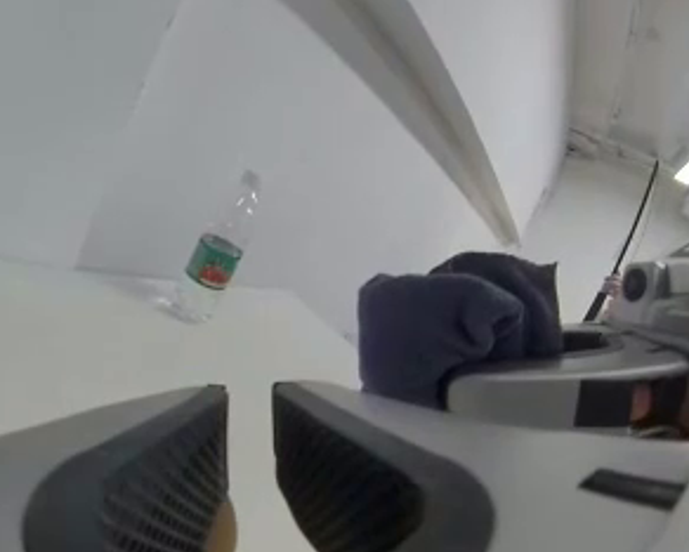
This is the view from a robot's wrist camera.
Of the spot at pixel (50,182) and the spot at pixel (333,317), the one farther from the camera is the spot at pixel (333,317).
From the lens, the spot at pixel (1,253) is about 302 millimeters away.
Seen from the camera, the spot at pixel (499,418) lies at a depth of 141 millimeters.
